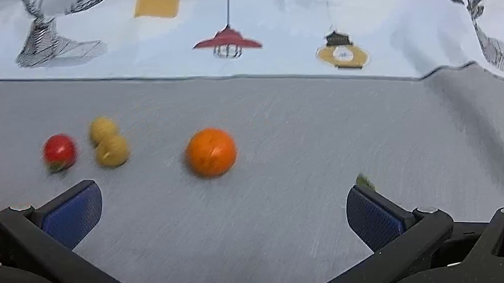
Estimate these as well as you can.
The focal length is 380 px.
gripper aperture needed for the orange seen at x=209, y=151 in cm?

Around 3.9 cm

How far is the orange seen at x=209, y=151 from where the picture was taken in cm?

Around 28.8 cm

